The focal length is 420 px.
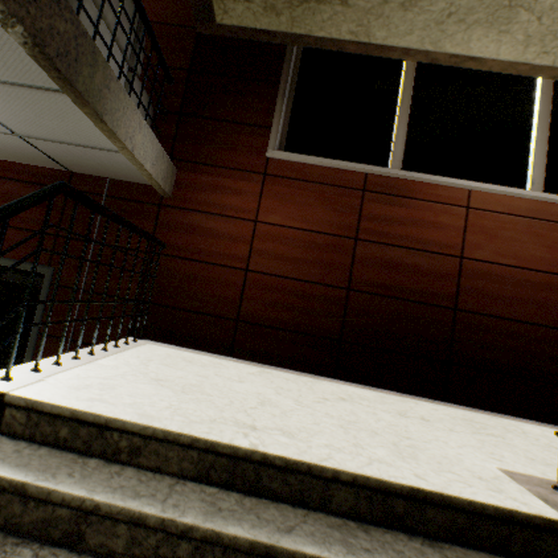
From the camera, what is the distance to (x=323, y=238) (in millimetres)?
4248

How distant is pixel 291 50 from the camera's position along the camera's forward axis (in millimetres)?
4312

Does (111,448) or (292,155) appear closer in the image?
(111,448)

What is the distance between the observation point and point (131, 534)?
1.46 meters

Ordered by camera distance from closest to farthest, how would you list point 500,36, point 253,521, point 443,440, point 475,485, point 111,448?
1. point 253,521
2. point 111,448
3. point 475,485
4. point 443,440
5. point 500,36

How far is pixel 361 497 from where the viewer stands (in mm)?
1784

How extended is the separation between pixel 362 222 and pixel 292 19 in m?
2.10

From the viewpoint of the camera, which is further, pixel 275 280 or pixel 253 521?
pixel 275 280

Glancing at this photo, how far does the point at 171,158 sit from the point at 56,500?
11.4 ft

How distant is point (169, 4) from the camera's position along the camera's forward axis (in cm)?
431

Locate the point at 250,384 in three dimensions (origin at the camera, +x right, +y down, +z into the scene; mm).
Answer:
(-219, 724, 3061)

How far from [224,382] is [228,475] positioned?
3.79ft

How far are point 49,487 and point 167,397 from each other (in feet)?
2.67

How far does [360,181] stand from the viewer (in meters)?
4.29

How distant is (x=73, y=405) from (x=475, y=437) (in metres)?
2.46

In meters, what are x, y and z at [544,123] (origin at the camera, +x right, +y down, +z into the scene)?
(2.67, -1.61, 4.52)

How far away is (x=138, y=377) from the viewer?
2.51m

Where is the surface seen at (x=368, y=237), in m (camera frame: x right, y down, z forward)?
(0.85, -0.43, 4.27)

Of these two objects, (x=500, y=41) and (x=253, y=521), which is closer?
(x=253, y=521)

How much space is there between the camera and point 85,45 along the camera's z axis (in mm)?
1950

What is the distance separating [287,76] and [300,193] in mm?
1273

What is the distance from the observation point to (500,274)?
4299 millimetres

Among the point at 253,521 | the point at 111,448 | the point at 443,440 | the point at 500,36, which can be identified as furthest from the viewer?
the point at 500,36
